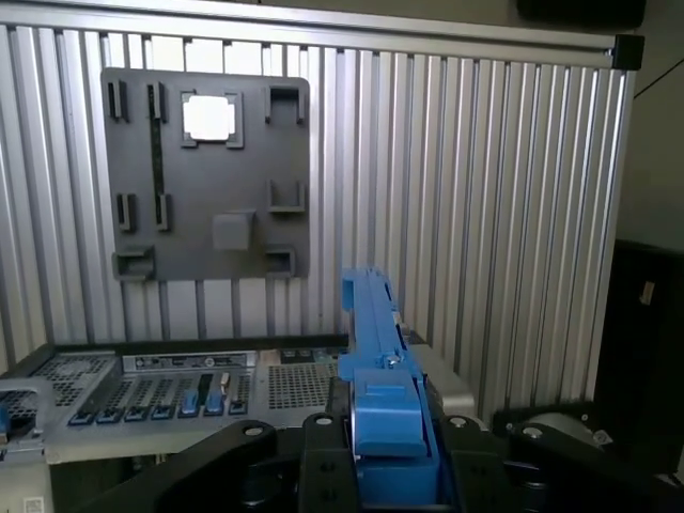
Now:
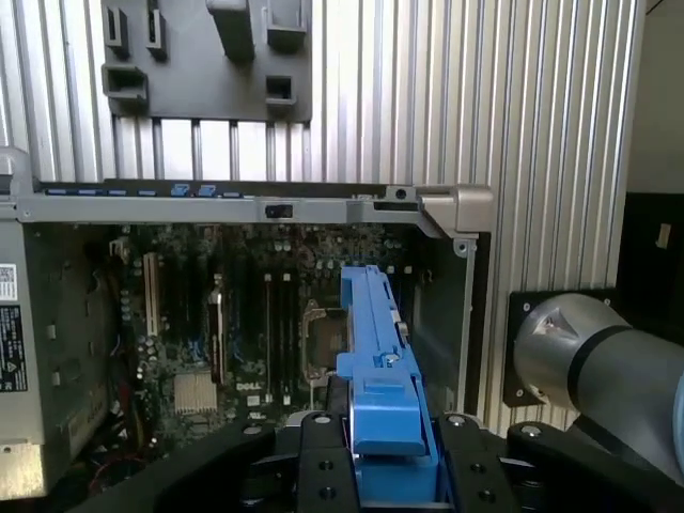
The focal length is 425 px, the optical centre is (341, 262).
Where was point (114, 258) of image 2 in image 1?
hidden
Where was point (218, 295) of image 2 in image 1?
hidden
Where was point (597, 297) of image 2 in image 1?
[575, 415]
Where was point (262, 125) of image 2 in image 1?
[262, 280]
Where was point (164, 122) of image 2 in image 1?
[169, 282]
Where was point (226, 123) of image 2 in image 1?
[228, 280]
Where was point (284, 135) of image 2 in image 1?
[283, 287]
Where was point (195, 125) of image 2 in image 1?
[198, 284]
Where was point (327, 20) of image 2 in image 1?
[324, 181]
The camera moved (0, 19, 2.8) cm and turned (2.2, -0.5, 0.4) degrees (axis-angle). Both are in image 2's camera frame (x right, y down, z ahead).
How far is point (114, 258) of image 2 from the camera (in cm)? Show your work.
In image 1: hidden, so can't triangulate
Estimated depth: about 41.6 cm
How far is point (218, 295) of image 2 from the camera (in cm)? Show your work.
In image 1: hidden, so can't triangulate
Estimated depth: about 39.9 cm
